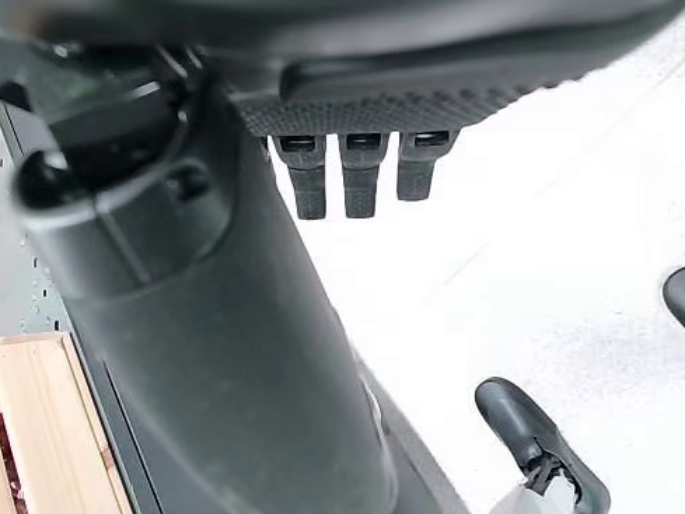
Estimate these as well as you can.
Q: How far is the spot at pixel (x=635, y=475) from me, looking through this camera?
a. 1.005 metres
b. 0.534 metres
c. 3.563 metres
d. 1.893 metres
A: b. 0.534 metres
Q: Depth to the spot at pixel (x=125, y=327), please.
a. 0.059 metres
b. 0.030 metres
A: a. 0.059 metres
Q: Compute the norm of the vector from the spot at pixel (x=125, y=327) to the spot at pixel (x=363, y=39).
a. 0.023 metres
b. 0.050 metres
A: b. 0.050 metres
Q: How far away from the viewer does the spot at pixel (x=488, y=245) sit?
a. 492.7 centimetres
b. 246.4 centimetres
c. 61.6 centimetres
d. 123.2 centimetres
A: c. 61.6 centimetres
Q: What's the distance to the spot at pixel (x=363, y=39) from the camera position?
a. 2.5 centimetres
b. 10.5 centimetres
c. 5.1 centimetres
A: c. 5.1 centimetres
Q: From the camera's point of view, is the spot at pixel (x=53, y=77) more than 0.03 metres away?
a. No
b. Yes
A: b. Yes
